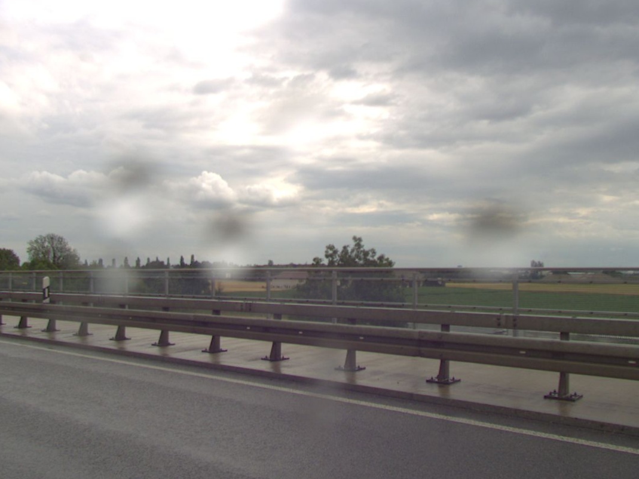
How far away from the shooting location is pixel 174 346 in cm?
1029

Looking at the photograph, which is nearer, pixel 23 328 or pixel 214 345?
pixel 214 345

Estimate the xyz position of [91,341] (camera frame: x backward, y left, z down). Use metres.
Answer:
(-11.01, 4.33, 1.90)

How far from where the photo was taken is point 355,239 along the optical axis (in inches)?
1839

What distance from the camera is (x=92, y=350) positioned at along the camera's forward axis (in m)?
10.2

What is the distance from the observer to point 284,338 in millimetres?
8215

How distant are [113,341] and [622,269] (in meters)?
8.64

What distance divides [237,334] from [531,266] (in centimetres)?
475

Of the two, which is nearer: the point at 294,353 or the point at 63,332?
the point at 294,353

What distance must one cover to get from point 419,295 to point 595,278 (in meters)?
2.89

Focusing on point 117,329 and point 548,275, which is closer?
point 548,275

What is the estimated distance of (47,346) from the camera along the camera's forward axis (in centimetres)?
1215

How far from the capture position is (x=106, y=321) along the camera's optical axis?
10843 millimetres

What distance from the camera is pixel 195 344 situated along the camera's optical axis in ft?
34.0

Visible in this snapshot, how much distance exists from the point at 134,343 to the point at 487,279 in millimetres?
6312

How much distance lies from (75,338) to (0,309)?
351 cm

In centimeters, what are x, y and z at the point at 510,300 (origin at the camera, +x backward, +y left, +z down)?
(-985, -307, 97)

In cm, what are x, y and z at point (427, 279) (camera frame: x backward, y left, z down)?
(-1082, -190, 69)

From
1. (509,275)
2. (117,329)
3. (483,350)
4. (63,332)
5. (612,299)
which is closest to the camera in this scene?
(483,350)

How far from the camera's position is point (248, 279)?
1360cm

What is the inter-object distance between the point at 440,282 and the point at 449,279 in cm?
16

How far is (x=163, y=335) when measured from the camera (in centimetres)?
1195

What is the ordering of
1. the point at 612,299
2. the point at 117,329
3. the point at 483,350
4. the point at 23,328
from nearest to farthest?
1. the point at 483,350
2. the point at 612,299
3. the point at 117,329
4. the point at 23,328
